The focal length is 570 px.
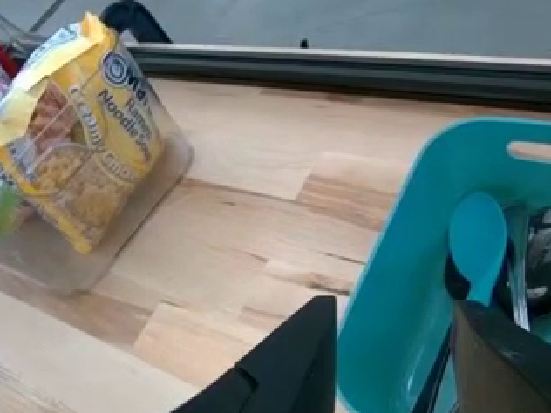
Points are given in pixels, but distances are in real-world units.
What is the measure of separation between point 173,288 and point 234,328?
62 mm

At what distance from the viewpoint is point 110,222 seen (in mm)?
411

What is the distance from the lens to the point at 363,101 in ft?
1.32

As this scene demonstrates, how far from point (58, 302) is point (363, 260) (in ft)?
0.76

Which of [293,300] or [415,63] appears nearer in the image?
[293,300]

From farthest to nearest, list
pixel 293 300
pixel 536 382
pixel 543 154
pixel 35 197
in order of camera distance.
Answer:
pixel 35 197, pixel 293 300, pixel 543 154, pixel 536 382

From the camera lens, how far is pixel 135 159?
0.40 meters

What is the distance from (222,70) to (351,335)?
31.1 centimetres

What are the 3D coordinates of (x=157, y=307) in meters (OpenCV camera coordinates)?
(-0.075, 0.066, 0.377)

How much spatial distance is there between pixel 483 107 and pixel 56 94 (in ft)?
0.86

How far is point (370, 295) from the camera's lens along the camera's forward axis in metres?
0.25

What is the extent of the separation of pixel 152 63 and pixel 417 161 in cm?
34.4

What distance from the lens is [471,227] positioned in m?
0.28

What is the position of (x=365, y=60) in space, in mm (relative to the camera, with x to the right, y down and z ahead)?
(66, -105, 407)

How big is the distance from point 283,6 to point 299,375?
87.71 inches

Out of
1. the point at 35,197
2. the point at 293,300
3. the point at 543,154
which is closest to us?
the point at 543,154

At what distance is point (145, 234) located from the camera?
1.395ft

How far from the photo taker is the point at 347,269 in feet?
1.07

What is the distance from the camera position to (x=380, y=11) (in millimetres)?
1886

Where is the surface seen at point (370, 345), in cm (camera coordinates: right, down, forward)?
(4.3, 6.3, 25.0)

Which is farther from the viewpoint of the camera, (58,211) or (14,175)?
(58,211)

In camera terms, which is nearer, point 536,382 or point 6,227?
point 536,382

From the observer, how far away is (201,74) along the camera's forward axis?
51.0 centimetres
